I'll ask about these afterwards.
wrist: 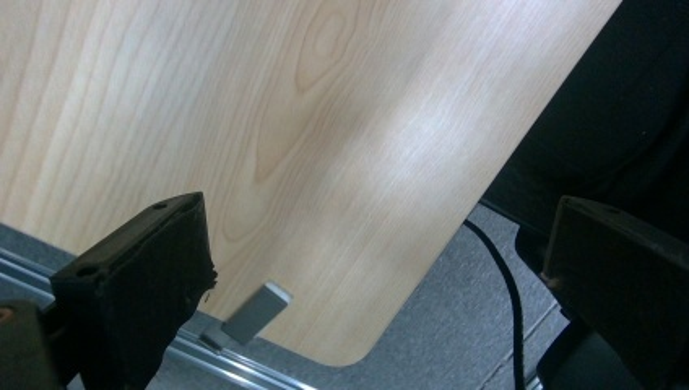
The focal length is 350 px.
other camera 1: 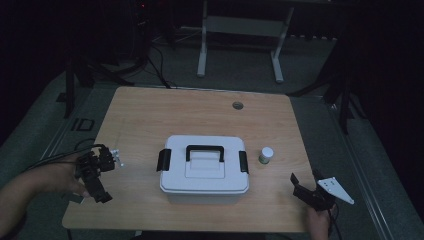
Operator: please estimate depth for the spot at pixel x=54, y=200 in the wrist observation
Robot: The spot at pixel x=54, y=200 in the wrist observation has a depth from the camera of 0.204 m.
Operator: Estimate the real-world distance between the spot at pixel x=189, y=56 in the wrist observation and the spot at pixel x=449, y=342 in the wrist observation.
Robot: The distance of the spot at pixel x=189, y=56 in the wrist observation from the spot at pixel x=449, y=342 in the wrist observation is about 0.922 m.
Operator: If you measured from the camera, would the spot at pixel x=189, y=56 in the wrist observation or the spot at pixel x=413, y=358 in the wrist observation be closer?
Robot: Between the spot at pixel x=413, y=358 in the wrist observation and the spot at pixel x=189, y=56 in the wrist observation, the nearer to the camera turns out to be the spot at pixel x=189, y=56 in the wrist observation.
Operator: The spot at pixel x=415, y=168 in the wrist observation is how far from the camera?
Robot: The camera depth at the spot at pixel x=415, y=168 in the wrist observation is 0.206 m.
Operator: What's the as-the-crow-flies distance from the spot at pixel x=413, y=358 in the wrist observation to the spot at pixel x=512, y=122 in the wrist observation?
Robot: A string stretched from the spot at pixel x=413, y=358 in the wrist observation to the spot at pixel x=512, y=122 in the wrist observation would measure 0.860 m.
